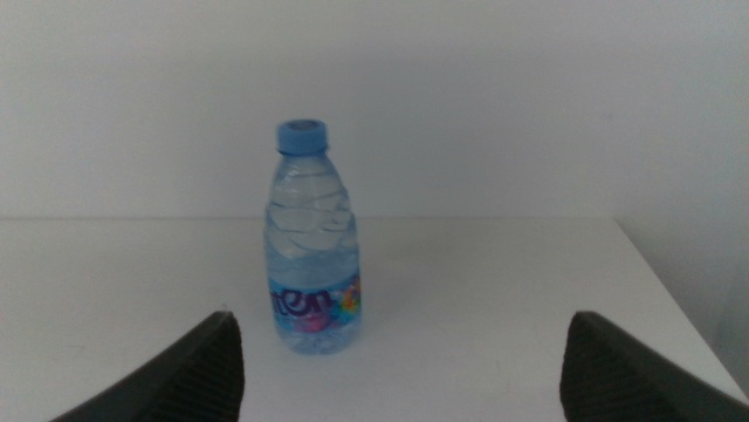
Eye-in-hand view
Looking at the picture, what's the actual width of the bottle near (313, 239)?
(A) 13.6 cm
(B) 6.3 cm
B

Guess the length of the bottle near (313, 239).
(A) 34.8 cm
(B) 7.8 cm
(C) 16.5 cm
C

